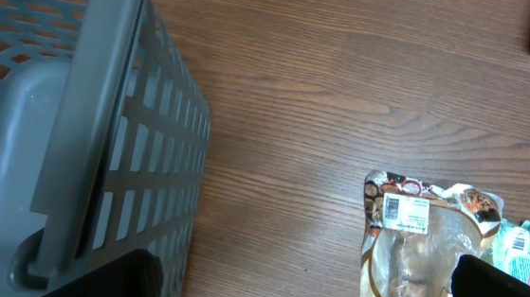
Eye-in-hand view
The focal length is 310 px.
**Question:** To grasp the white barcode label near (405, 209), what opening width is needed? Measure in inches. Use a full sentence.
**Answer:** Measured across, the white barcode label near (405, 209) comes to 1.8 inches.

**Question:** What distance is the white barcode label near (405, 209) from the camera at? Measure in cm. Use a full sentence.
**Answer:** The estimated depth of the white barcode label near (405, 209) from the camera is 34.0 centimetres.

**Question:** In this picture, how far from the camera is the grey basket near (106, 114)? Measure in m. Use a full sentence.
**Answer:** The z-distance from the camera to the grey basket near (106, 114) is 0.105 metres.

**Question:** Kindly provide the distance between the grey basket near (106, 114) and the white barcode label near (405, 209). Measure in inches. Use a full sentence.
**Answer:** The vector from the grey basket near (106, 114) to the white barcode label near (405, 209) has a length of 12.0 inches.

